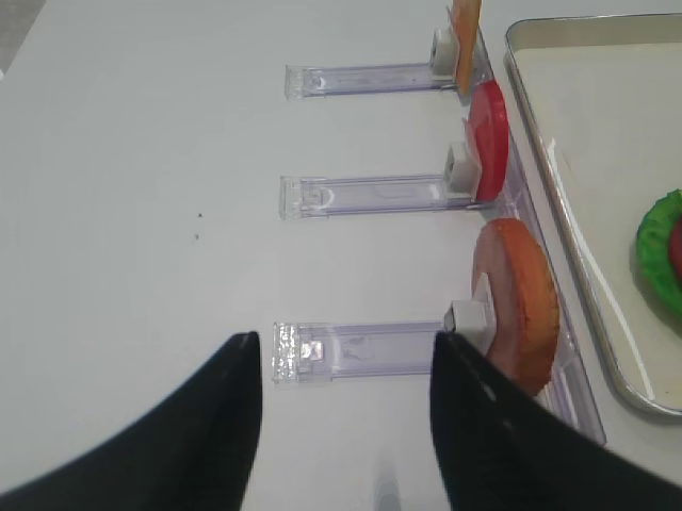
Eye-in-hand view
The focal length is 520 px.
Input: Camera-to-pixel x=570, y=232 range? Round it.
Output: 36 cm
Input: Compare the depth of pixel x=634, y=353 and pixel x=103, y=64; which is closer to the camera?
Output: pixel x=634, y=353
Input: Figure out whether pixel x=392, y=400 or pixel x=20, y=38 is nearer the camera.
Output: pixel x=392, y=400
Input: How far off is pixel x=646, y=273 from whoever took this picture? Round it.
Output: 33 cm
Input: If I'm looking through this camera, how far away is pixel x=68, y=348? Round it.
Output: 36 cm
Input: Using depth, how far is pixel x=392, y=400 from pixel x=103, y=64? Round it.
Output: 44 cm
